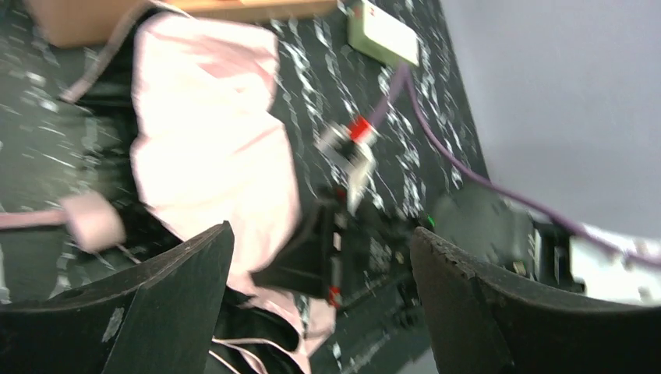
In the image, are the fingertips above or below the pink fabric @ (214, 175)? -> Below.
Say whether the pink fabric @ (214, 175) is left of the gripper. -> Yes.
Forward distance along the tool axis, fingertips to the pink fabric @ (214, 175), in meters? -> 0.082
